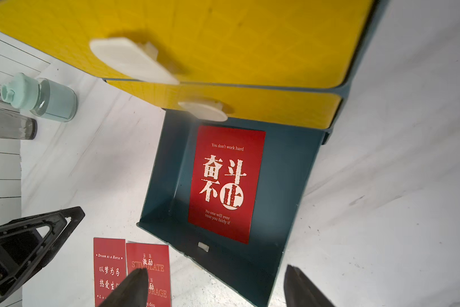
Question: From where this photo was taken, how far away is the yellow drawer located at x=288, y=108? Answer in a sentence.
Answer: From where the picture was taken, the yellow drawer located at x=288, y=108 is about 4.9 inches away.

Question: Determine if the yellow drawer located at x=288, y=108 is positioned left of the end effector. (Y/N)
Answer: N

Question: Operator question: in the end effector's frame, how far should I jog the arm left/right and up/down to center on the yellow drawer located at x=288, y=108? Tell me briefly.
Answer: Shift 1.8 inches to the right and 2.6 inches up.

